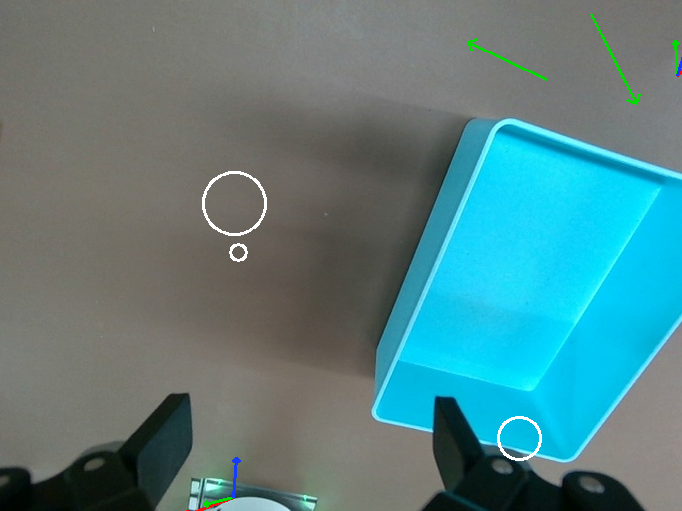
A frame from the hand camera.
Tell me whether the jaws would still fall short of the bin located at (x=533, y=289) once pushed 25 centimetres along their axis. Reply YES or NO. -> YES
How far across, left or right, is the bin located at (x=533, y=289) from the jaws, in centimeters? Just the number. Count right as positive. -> 23.4
